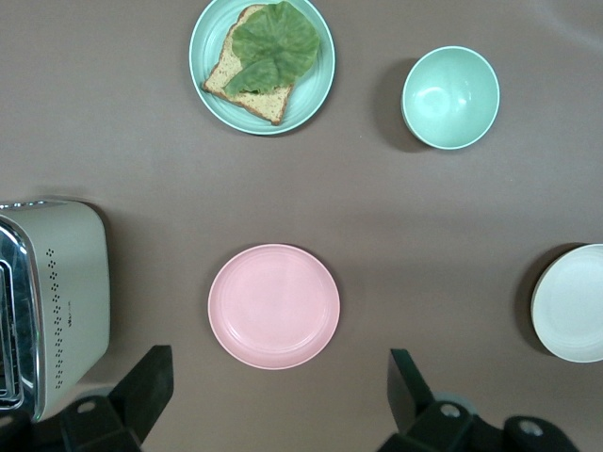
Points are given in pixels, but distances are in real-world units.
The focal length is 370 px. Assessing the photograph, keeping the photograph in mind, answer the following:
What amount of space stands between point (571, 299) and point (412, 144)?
14.33 inches

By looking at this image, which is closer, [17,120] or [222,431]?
[17,120]

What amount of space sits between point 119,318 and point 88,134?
0.280 m

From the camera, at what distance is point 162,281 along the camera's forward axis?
56.0 centimetres

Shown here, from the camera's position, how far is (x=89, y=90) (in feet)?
1.687

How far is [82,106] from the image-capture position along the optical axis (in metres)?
0.517

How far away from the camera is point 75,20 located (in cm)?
50.0

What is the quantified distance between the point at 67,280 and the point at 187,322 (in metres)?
0.193

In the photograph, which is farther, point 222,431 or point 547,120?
point 222,431

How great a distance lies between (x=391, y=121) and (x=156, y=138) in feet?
1.136

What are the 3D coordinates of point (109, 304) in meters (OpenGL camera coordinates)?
(-0.300, -0.115, -0.559)

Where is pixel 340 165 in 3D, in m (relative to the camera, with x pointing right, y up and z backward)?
(0.054, 0.097, -0.549)

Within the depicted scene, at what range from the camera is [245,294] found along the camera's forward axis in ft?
1.862

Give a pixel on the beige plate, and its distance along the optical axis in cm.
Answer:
(571, 303), 58.6 cm

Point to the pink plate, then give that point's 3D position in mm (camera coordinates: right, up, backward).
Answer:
[272, 307], at (-50, -121, -573)

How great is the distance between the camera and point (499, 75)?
54.4cm

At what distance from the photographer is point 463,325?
1.960 ft

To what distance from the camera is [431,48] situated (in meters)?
0.533

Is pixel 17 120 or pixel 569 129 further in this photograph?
pixel 569 129
